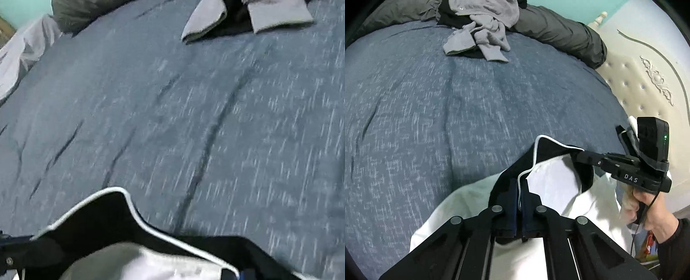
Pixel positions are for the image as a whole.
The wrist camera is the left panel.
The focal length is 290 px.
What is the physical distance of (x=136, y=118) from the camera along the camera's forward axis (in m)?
0.334

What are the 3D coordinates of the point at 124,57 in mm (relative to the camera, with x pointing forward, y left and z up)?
(497, 89, 150)

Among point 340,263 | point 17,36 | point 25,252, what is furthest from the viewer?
point 17,36

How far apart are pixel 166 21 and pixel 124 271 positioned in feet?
1.520

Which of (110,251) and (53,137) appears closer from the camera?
(110,251)

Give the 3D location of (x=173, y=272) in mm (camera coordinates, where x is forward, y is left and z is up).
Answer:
(164, 1, -81)

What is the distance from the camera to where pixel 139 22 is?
23.83 inches

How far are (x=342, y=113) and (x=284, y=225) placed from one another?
98 millimetres

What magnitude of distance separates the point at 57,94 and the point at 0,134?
0.317 metres

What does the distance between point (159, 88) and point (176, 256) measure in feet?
0.758

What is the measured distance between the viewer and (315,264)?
129 millimetres

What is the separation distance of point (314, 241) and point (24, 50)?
132.4 cm

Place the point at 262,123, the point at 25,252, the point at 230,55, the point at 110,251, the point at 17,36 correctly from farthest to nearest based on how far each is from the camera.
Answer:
the point at 17,36 → the point at 230,55 → the point at 262,123 → the point at 110,251 → the point at 25,252

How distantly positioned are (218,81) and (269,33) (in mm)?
94

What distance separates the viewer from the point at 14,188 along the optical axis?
43.5cm

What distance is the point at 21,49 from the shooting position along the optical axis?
1131mm

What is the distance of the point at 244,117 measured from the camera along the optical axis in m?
0.238

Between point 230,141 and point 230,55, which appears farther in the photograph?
point 230,55

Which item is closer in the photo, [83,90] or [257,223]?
[257,223]

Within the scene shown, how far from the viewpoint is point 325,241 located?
134mm

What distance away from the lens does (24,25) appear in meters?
1.435

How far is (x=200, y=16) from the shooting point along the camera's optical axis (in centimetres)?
37.7

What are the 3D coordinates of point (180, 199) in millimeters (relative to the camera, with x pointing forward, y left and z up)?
(215, -6, -45)
